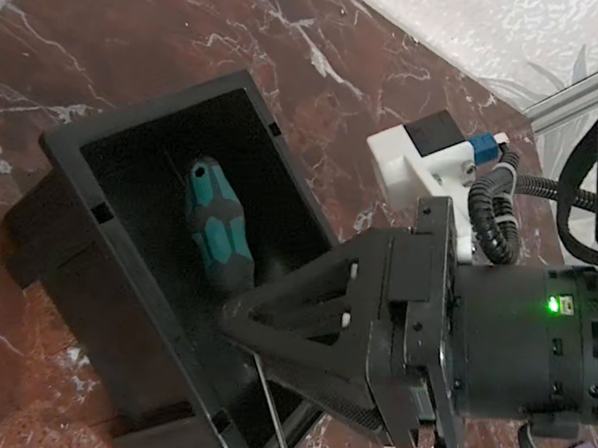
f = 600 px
Distance of the bin at (74, 154) from the lens?
(1) 16 centimetres (2) 36 centimetres (3) 53 centimetres (4) 24 centimetres
=> (4)
Which is the closer of the two, the surface at (368, 31) or the screwdriver at (212, 225)?
(1) the screwdriver at (212, 225) (2) the surface at (368, 31)
=> (1)
Find the distance between the surface at (199, 275) and the camera.
(1) 34 centimetres (2) 21 centimetres
=> (1)
Could you work out the distance between the bin at (74, 154) and the screwdriver at (212, 225)?
(1) 5 centimetres (2) 10 centimetres (3) 17 centimetres
=> (2)
